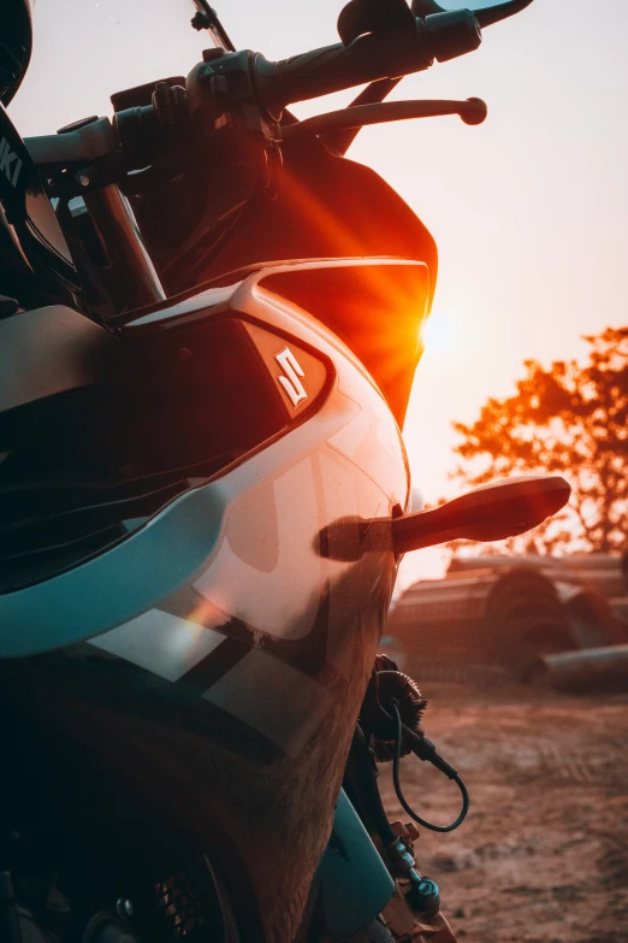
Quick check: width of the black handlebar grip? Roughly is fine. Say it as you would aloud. thirty-one millimetres
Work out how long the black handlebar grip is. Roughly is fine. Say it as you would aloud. one hundred fifty-three millimetres
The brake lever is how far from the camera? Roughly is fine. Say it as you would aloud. one thousand forty-seven millimetres
